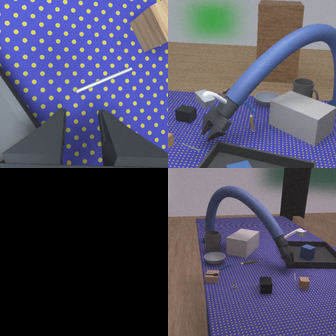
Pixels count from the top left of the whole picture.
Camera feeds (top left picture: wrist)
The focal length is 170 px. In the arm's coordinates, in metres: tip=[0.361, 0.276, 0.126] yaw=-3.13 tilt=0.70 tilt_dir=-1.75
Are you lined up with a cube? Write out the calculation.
Cube: pixel (163, 22)
Where the gripper would land if it went straight down: (72, 108)
Gap right in the image ≈ 0.077 m
Gap up in the image ≈ 0.085 m
Image right, in the arm's axes = (cos(yaw), sin(yaw)) = (cos(-3.13), sin(-3.13)) = (-1.000, -0.012)
Image up, in the arm's axes = (-sin(yaw), cos(yaw)) = (0.012, -1.000)
Move = gap right × image right + gap up × image up = 0.077 × (-1.000, -0.012) + 0.085 × (0.012, -1.000) = (-0.076, -0.086) m
Target = tip + move = (0.361, 0.276) + (-0.076, -0.086) = (0.285, 0.190) m
Length of the move = √((-0.076)² + (-0.086)²) = 0.115 m
Lined up (within 0.02 m)? 0.115 ≥ 0.02, so no
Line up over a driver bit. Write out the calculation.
Driver bit: pixel (103, 80)
Where the gripper would land if it went straight down: (72, 108)
Gap right in the image ≈ 0.032 m
Gap up in the image ≈ 0.032 m
Image right, in the arm's axes = (cos(yaw), sin(yaw)) = (cos(-3.13), sin(-3.13)) = (-1.000, -0.012)
Image up, in the arm's axes = (-sin(yaw), cos(yaw)) = (0.012, -1.000)
Move = gap right × image right + gap up × image up = 0.032 × (-1.000, -0.012) + 0.032 × (0.012, -1.000) = (-0.032, -0.032) m
Target = tip + move = (0.361, 0.276) + (-0.032, -0.032) = (0.329, 0.244) m
Length of the move = √((-0.032)² + (-0.032)²) = 0.045 m
Lined up before moving (within 0.02 m)? 0.045 ≥ 0.02, so no
